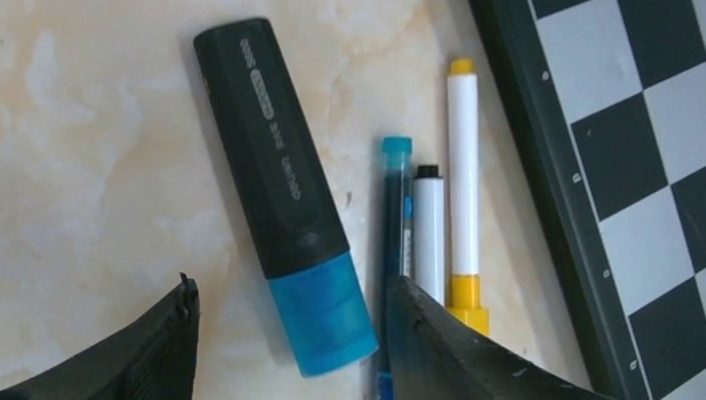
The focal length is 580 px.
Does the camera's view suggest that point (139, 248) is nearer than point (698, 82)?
Yes

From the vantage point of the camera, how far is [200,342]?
0.167 meters

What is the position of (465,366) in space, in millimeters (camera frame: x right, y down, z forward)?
(17, 25, 89)

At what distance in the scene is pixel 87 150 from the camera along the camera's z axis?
0.155 meters

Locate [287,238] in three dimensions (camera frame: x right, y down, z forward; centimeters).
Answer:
(-1.9, 1.1, 16.2)

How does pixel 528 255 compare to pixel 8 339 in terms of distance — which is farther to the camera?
pixel 528 255

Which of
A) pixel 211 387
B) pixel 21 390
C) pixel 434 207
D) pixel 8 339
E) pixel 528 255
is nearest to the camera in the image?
pixel 21 390

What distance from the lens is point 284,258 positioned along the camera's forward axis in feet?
0.535

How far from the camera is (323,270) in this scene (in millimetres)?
165

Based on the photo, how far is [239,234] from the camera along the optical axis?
172 millimetres

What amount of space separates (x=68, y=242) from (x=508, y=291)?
150 millimetres

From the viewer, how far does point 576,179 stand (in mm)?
201

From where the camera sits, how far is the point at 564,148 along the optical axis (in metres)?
0.200

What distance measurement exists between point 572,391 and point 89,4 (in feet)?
0.496

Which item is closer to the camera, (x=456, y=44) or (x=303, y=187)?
(x=303, y=187)

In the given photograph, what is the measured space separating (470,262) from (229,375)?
8.7 cm

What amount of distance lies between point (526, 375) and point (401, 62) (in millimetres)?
132

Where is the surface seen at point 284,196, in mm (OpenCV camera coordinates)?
(-20, -1, 162)

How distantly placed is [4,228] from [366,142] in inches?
4.36

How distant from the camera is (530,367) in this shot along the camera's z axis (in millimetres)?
91

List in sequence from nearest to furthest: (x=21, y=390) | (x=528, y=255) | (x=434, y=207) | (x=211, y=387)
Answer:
1. (x=21, y=390)
2. (x=211, y=387)
3. (x=434, y=207)
4. (x=528, y=255)

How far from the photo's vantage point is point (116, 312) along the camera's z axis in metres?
0.157

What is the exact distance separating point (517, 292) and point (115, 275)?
14.0 centimetres
